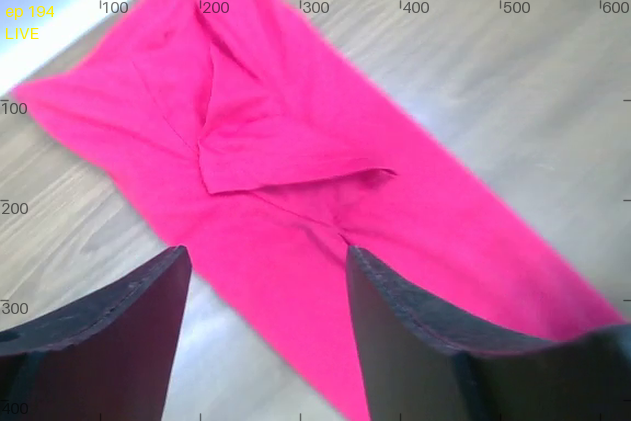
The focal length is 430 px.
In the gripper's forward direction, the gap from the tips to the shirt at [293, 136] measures 17.3 centimeters.
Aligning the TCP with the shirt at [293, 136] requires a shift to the right.
